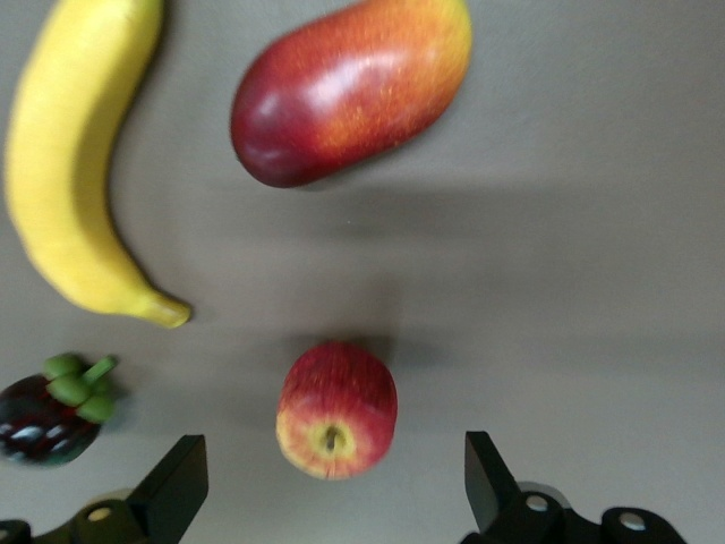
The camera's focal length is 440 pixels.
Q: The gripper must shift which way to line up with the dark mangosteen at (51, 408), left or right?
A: left
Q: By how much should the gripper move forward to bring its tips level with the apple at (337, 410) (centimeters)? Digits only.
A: 7
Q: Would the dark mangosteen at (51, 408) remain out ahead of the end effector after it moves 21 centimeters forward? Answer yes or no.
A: No.
